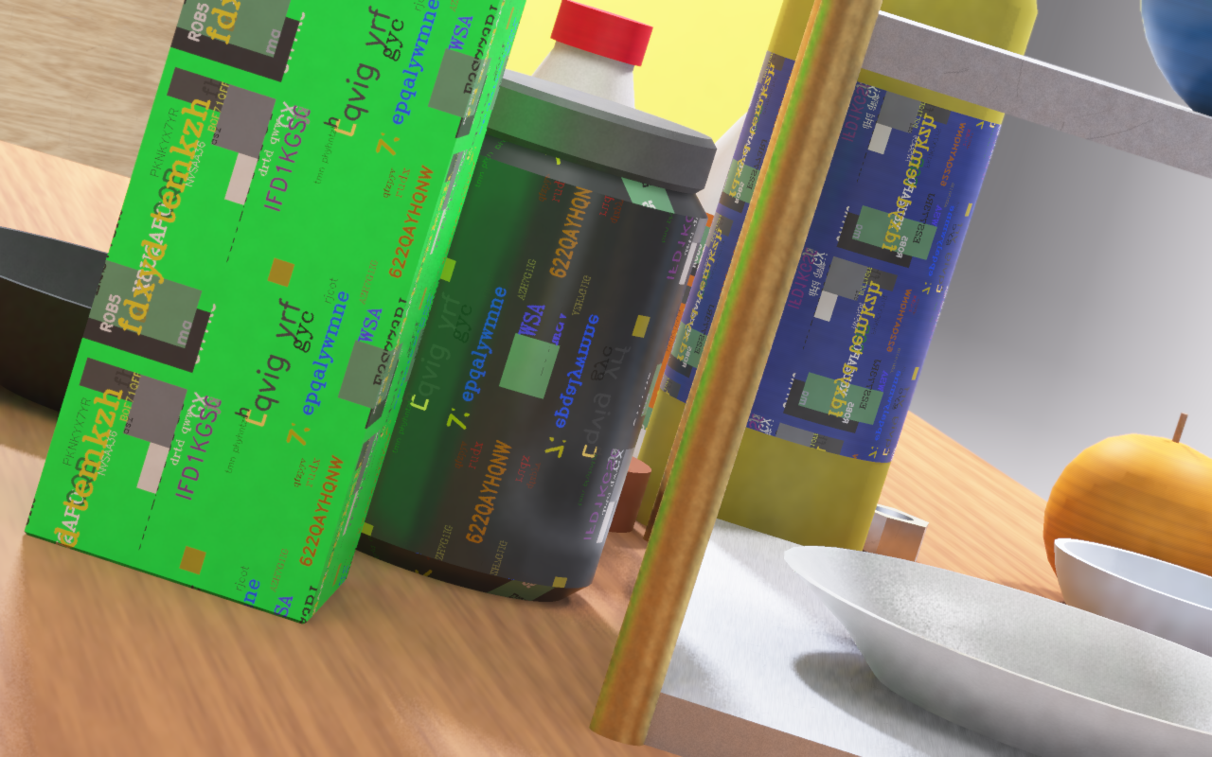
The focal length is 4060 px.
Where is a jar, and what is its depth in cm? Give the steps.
Position in the image: (541, 344)
Endpoints: (468, 588), (619, 103)
Span in the image = sqrt((619 - 468)**2 + (588 - 103)**2) = 508 px
Real span ~ 13.2 cm
Depth = focal length * real span / span in the image = 4060 * 13.2 / 508 = 105.5 cm
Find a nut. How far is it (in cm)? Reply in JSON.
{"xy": [895, 534], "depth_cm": 134.7}
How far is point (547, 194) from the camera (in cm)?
102.5
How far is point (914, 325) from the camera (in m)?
1.243
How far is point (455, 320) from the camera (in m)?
1.031
